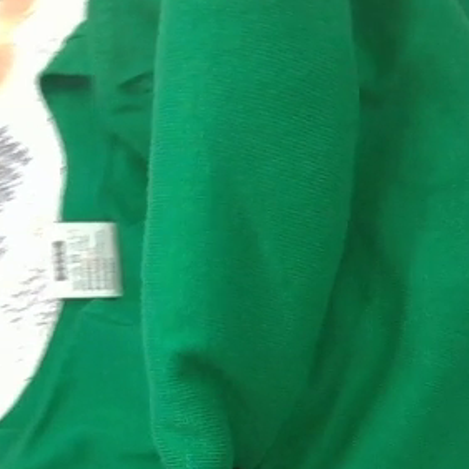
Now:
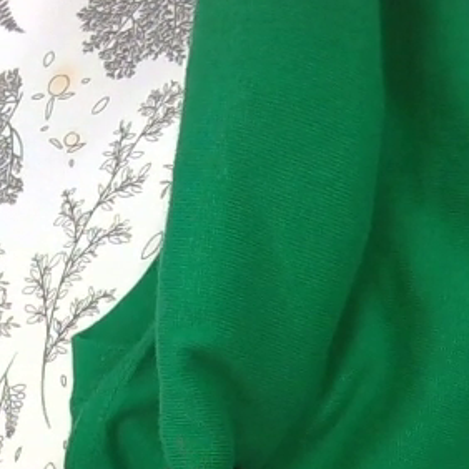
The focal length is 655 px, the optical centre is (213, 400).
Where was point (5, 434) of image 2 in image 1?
out of view
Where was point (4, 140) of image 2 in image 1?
out of view
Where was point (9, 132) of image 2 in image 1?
out of view
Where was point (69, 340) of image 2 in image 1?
out of view
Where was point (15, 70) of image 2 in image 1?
out of view
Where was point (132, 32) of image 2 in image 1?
out of view
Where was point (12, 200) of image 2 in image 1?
out of view
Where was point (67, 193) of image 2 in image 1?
out of view
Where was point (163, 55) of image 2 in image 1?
out of view
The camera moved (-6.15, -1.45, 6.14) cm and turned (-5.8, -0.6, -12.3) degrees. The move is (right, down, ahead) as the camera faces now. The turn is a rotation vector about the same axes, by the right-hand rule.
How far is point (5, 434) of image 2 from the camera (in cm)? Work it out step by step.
Match in image 1: out of view, so can't triangulate
Estimated depth ≈ 23.0 cm
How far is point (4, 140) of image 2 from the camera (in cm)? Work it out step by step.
Match in image 1: out of view, so can't triangulate
Estimated depth ≈ 25.4 cm
